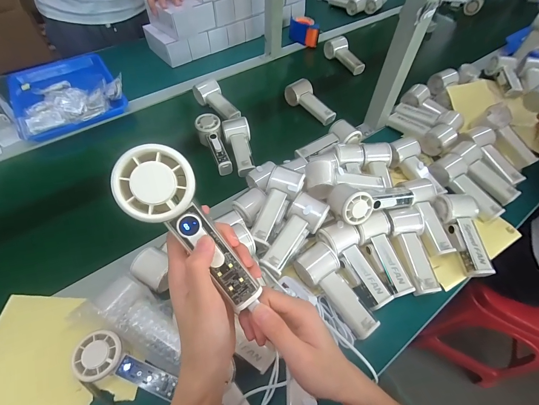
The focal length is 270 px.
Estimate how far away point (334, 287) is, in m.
0.41
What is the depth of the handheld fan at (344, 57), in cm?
86.0
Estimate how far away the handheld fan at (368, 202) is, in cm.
48.4
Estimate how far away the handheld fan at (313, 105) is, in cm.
71.2
